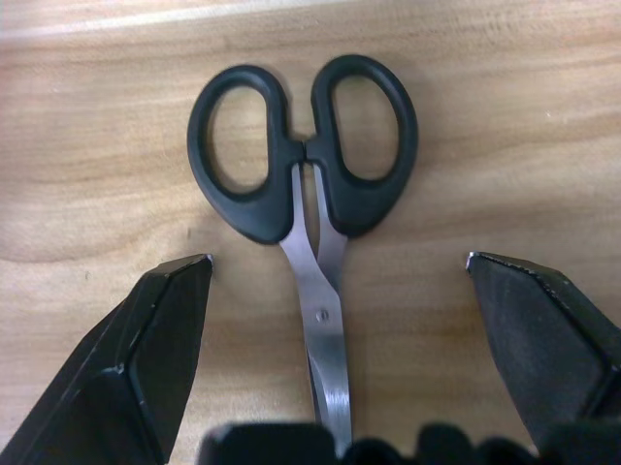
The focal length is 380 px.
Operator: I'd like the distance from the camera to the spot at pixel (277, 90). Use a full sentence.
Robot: The spot at pixel (277, 90) has a depth from the camera of 111 mm.
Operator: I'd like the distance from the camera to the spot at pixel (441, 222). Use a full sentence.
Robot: From where the picture was taken, the spot at pixel (441, 222) is about 106 mm away.
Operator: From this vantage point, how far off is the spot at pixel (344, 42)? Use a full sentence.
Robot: The range from the camera to the spot at pixel (344, 42) is 115 mm.
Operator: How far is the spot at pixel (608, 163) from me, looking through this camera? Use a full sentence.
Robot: Along the camera's viewing axis, the spot at pixel (608, 163) is 107 mm out.
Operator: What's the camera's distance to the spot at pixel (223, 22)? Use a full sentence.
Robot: The distance from the camera to the spot at pixel (223, 22) is 119 mm.
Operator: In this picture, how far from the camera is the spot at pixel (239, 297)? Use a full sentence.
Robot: The spot at pixel (239, 297) has a depth from the camera of 106 mm.
